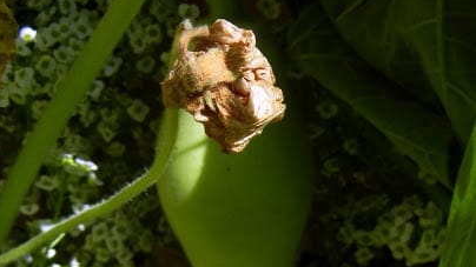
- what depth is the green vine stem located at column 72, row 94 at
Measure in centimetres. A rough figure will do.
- 64 cm
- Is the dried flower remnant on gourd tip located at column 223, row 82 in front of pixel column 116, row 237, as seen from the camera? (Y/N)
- Y
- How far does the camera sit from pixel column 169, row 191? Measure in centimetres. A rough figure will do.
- 66 cm
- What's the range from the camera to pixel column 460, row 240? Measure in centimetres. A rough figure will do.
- 53 cm
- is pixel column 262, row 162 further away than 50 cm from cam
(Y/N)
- Y
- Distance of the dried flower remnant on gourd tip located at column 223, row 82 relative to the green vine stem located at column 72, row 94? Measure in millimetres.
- 151 mm
